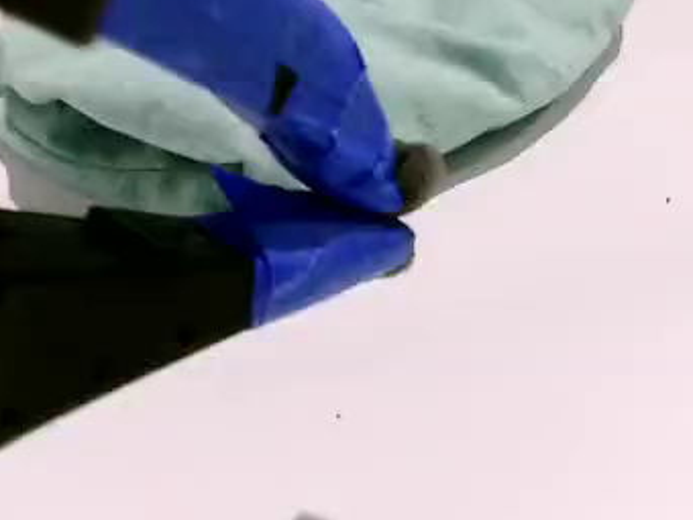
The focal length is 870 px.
Q: From the camera, how far is pixel (x=392, y=453)?
A: 15.4 centimetres
Q: Please determine how far apart pixel (x=1, y=192) and pixel (x=172, y=166) are.
A: 4.2 centimetres
Q: Tell me how far into the scene pixel (x=1, y=192) sits, measured from the camera.
A: 22.3 centimetres
Q: Is it the case that pixel (x=494, y=480) is closer to the camera than pixel (x=602, y=219)?
A: Yep
Q: What's the range from the camera to pixel (x=683, y=423)?
A: 15.3 centimetres
Q: What distance separates pixel (x=575, y=239) from the camera?
A: 19.6 centimetres
